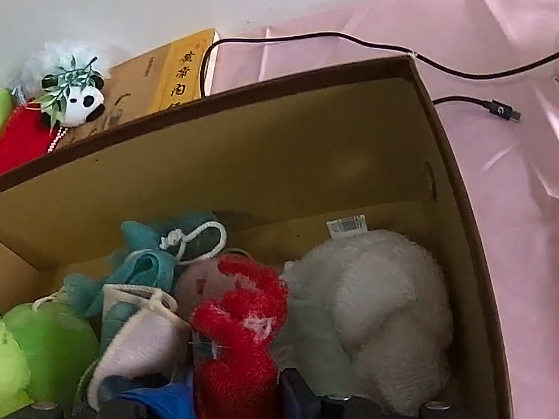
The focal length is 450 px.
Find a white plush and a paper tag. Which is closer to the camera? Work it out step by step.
White plush: pixel (382, 288), depth ≈ 18.4 cm
Paper tag: pixel (351, 225), depth ≈ 21.8 cm
Compare the depths: 18.4 < 21.8
Closer to the camera: white plush
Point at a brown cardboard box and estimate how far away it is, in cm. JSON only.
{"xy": [281, 157], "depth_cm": 24.4}
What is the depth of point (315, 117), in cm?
21.9
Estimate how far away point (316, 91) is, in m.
0.204
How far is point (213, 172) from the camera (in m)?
0.256
